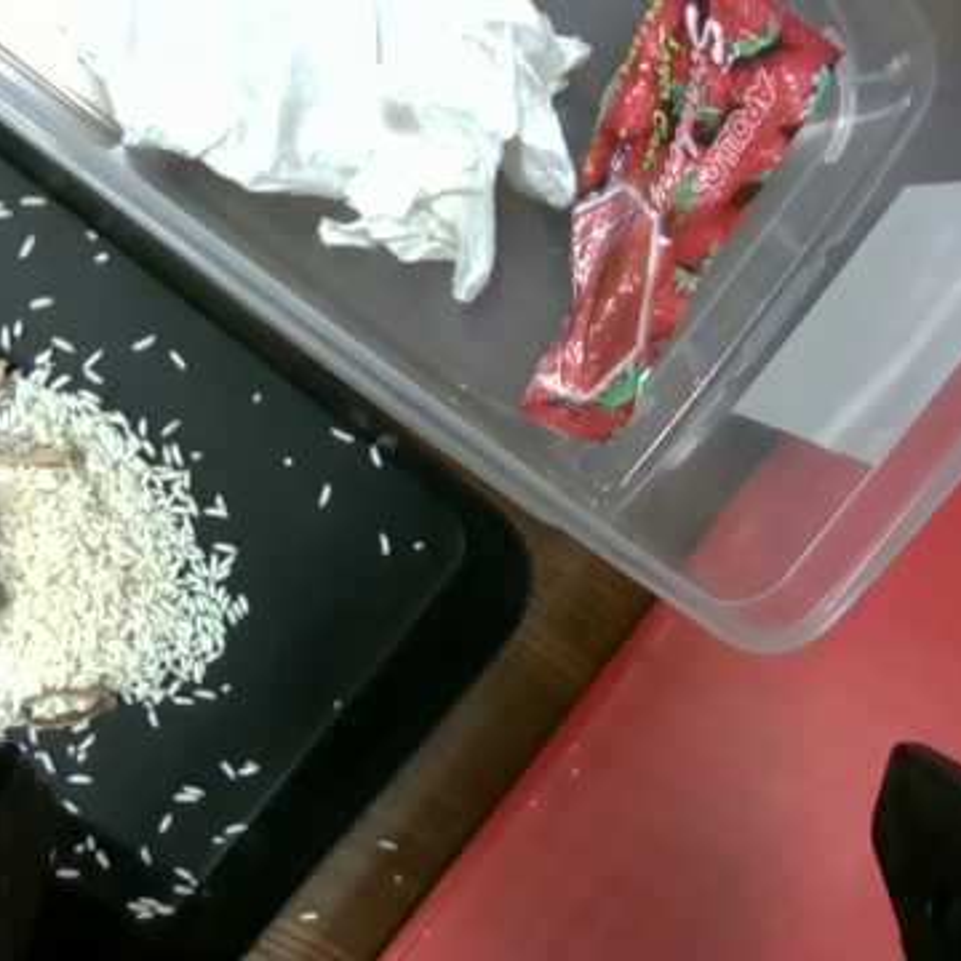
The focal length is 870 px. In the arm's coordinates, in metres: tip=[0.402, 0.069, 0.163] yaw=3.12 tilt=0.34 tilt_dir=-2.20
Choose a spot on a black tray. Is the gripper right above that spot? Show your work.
Black tray: at (329, 535)
Where the gripper would land: (339, 488)
Error right in the image ≈ -0.003 m
Error up in the image ≈ -0.014 m
Image right, in the arm's axes = (cos(yaw), sin(yaw)) = (cos(3.12), sin(3.12)) = (-1.000, 0.022)
Image up, in the arm's axes = (-sin(yaw), cos(yaw)) = (-0.022, -1.000)
Move = error right × image right + error up × image up = -0.003 × (-1.000, 0.022) + (-0.014) × (-0.022, -1.000) = (0.003, 0.014) m
Goal = tip + move = (0.402, 0.069) + (0.003, 0.014) = (0.405, 0.083) m
Distance to move = √(0.003² + 0.014²) = 0.014 m
Lined up (within 0.02 m)? 0.014 < 0.02, so yes
